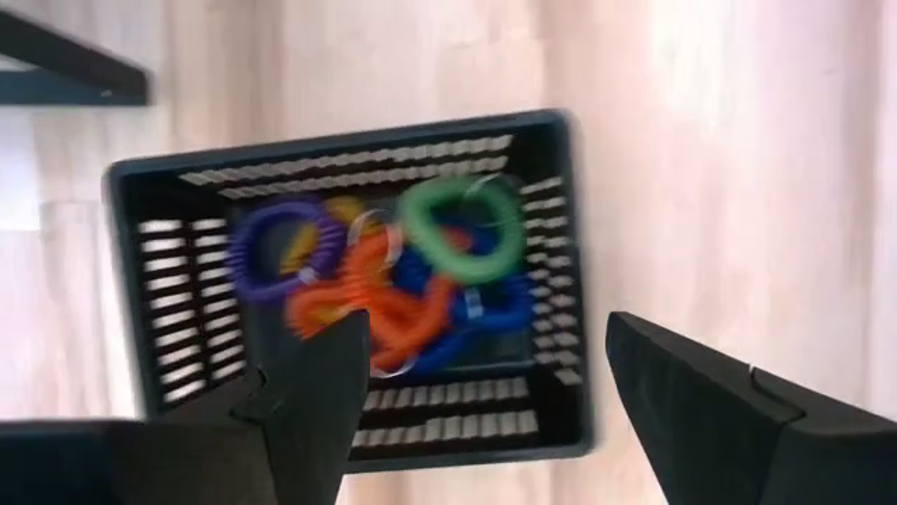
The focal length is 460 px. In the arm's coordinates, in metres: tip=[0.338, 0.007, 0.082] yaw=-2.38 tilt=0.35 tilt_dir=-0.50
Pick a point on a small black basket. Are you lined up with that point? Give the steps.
Small black basket: at (552, 267)
Spot straight below the gripper: (499, 298)
Offset right in the picture ~ 0.021 m
Offset up in the picture ~ 0.015 m
Picture right, in the arm's axes = (cos(yaw), sin(yaw)) = (cos(-2.38), sin(-2.38)) = (-0.724, -0.690)
Picture up, in the arm's axes = (-sin(yaw), cos(yaw)) = (0.690, -0.724)
Move = offset right * picture right + offset up * picture up = 0.021 * (-0.724, -0.690) + 0.015 * (0.690, -0.724) = (-0.005, -0.025) m
New position = tip + move = (0.338, 0.007) + (-0.005, -0.025) = (0.333, -0.018) m
Length of the move = sqrt((-0.005)**2 + (-0.025)**2) = 0.025 m
Lined up (within 0.02 m)? 0.025 >= 0.02, so no
